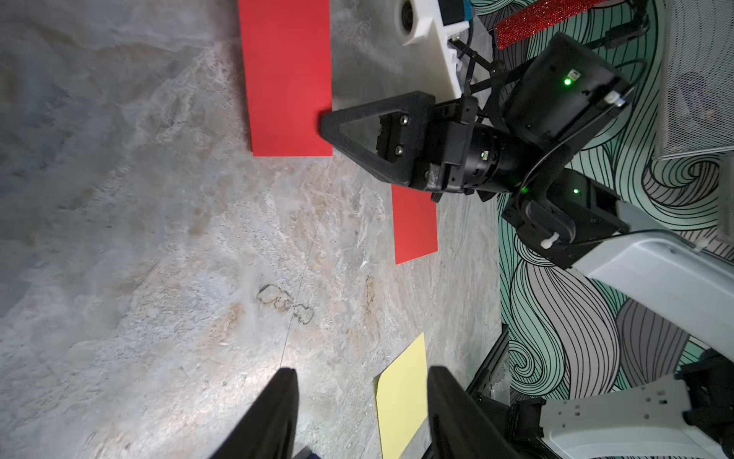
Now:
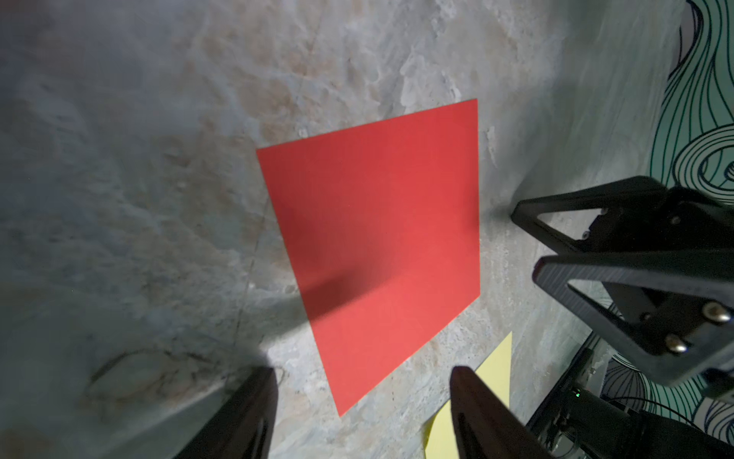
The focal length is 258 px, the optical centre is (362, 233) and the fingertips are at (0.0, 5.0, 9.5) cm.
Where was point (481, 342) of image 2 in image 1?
[404, 332]
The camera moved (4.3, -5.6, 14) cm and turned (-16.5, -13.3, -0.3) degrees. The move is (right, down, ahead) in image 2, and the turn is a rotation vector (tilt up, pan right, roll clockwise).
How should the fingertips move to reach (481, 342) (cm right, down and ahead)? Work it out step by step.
Match in image 1: (404, 332)
Lens distortion: small
Without the rotation = (404, 332) rotated by (16.5, 13.3, 0.3) degrees = (464, 257)
Shift in y = 257 - 342 = -85 px
Pixels from centre = 257 - 233 = 24 px
Depth = (focal length * move down - pixels from centre * move ahead) / shift = (258 * (-5.6) - 24 * 14) / (-85) = (-1444.8 - 336) / (-85) = -1780.8 / (-85) = 21.0 cm
Right of the camera ~ 9.7 cm
Down from the camera ~ 8.3 cm
Offset = (right, down, depth) - fingertips = (9.7, 8.3, 21.0) - (0.0, 5.0, 9.5) = (9.7, 3.3, 11.5) cm
Between the fingers? no
